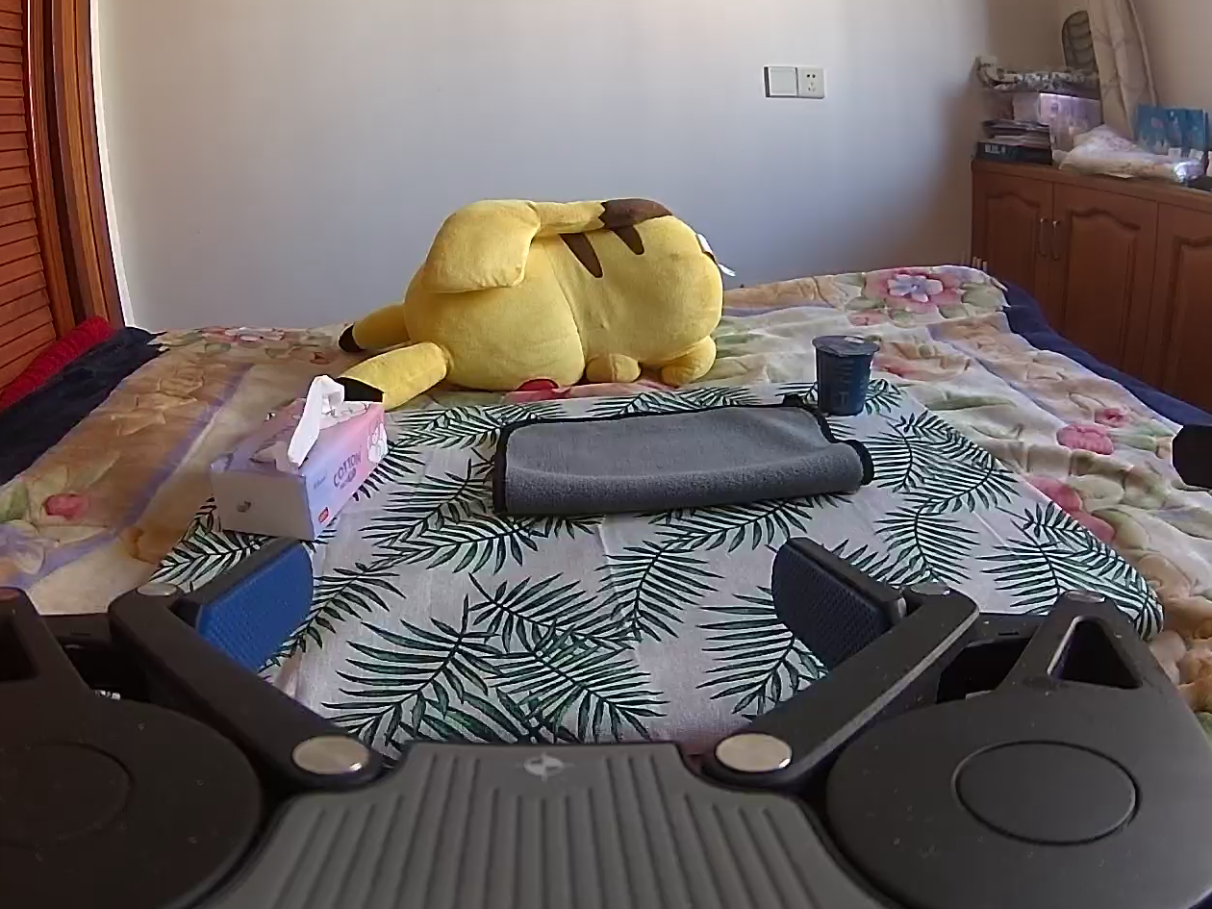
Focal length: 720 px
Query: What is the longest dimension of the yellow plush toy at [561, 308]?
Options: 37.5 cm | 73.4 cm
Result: 37.5 cm
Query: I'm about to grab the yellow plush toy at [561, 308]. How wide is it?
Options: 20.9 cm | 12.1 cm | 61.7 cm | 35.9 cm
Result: 20.9 cm
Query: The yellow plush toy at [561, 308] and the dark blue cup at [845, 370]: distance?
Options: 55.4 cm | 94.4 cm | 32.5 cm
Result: 32.5 cm
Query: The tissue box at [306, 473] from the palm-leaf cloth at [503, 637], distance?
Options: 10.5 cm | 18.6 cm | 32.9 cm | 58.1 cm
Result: 18.6 cm
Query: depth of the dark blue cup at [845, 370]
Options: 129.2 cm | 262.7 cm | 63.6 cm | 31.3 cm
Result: 63.6 cm
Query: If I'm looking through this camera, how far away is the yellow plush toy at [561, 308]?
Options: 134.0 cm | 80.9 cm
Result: 80.9 cm
